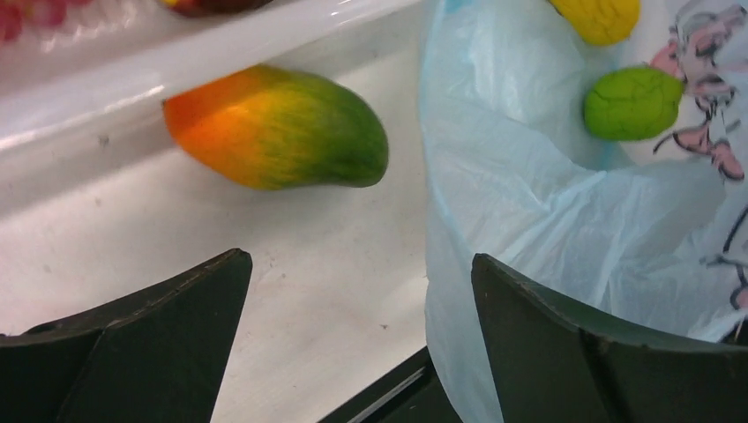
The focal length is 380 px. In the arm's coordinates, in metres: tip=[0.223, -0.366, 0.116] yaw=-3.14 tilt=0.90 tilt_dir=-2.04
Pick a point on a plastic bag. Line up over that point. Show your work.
Plastic bag: at (603, 207)
Spot straight below the gripper: (281, 226)
Offset right in the picture ≈ 0.180 m
Offset up in the picture ≈ 0.013 m
Picture right, in the arm's axes = (cos(yaw), sin(yaw)) = (cos(-3.14), sin(-3.14)) = (-1.000, -0.002)
Picture up, in the arm's axes = (-sin(yaw), cos(yaw)) = (0.002, -1.000)
Move = offset right · picture right + offset up · picture up = 0.180 · (-1.000, -0.002) + 0.013 · (0.002, -1.000) = (-0.180, -0.013) m
Target = tip + move = (0.223, -0.366) + (-0.180, -0.013) = (0.043, -0.379) m
Length of the move = √((-0.180)² + (-0.013)²) = 0.180 m
Lined up to begin with (within 0.02 m)? 0.180 ≥ 0.02, so no
